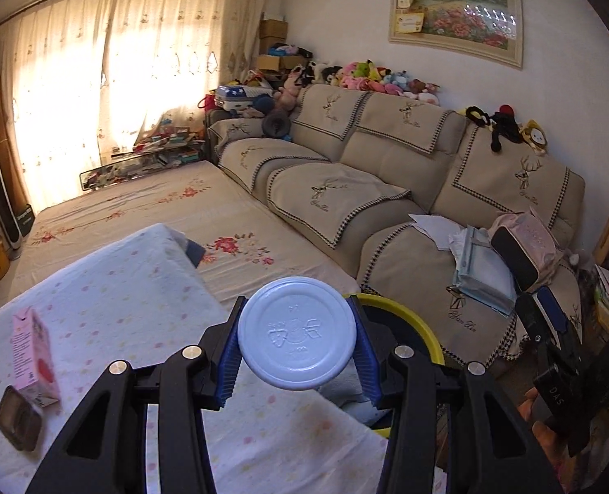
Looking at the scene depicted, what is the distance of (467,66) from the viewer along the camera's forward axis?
101.8cm

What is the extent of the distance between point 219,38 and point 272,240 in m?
2.315

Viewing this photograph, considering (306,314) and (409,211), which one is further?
(409,211)

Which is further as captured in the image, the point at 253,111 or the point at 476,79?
the point at 253,111

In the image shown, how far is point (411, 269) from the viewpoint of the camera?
0.841 meters

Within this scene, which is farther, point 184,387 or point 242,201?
point 242,201

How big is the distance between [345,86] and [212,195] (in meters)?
1.305

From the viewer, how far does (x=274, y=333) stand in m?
0.092

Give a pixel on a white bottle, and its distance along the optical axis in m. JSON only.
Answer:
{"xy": [296, 333], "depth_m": 0.092}

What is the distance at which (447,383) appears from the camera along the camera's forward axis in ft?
0.206

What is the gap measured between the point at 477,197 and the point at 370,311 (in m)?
1.032

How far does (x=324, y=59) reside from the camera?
187.1 centimetres

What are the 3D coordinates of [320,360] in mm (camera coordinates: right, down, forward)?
(6, 42, 87)

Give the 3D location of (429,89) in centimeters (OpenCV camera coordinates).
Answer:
(81.6, -100.5, 126.0)

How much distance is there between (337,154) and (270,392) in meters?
1.704

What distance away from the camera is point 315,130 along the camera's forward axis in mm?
1818

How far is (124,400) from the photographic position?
47 millimetres

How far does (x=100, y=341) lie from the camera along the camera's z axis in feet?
0.722
